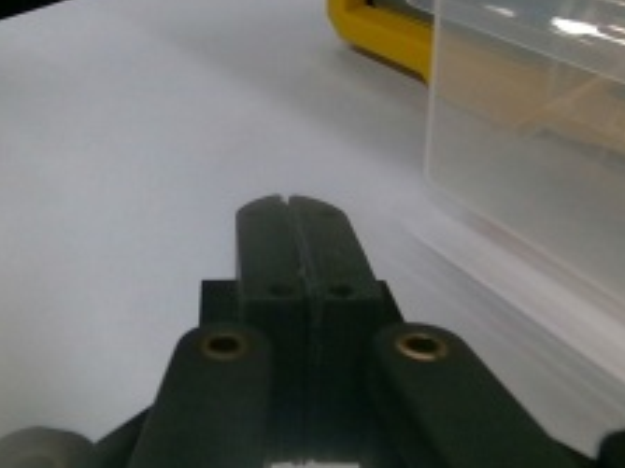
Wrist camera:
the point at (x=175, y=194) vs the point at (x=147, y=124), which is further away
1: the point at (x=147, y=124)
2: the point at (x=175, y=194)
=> 1: the point at (x=147, y=124)
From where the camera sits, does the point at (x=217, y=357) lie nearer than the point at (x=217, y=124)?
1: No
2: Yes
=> 2: Yes
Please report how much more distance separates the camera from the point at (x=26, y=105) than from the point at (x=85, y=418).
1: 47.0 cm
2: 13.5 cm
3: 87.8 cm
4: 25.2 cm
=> 2: 13.5 cm
